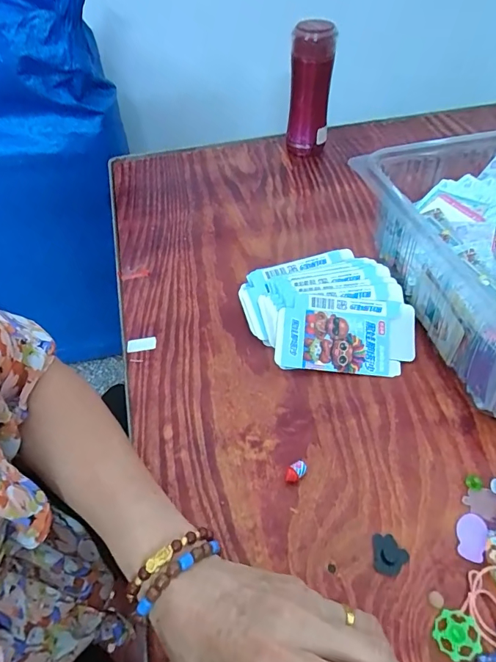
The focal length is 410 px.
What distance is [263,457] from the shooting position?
37.9 cm

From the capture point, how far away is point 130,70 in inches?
37.05

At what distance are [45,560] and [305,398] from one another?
265 millimetres

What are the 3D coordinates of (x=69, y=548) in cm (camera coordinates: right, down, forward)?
(-15.6, 19.1, 35.9)

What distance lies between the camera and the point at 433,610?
0.979 ft

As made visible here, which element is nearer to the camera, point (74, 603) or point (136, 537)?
point (136, 537)

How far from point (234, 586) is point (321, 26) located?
2.339ft

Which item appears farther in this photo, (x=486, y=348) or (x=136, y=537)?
(x=486, y=348)

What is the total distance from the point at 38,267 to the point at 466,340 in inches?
32.79

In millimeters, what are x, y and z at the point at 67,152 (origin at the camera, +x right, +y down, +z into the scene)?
(-341, -338, 774)

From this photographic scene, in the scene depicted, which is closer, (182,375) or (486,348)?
(486,348)

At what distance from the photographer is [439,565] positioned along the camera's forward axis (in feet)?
1.041

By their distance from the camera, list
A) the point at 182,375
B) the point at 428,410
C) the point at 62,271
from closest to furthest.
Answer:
the point at 428,410 < the point at 182,375 < the point at 62,271

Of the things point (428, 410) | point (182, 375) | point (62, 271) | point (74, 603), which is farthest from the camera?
point (62, 271)

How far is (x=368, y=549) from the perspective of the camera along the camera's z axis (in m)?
0.327

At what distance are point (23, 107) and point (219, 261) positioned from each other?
486mm

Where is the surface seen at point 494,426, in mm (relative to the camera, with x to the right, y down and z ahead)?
(235, 91, 390)

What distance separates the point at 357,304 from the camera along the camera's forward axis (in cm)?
45.3

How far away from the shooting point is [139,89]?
96.3 centimetres

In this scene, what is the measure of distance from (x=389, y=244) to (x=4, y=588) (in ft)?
1.616

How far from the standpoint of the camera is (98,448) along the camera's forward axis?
0.307 meters

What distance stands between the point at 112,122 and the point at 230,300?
1.713 feet

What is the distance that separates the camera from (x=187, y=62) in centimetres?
89.4
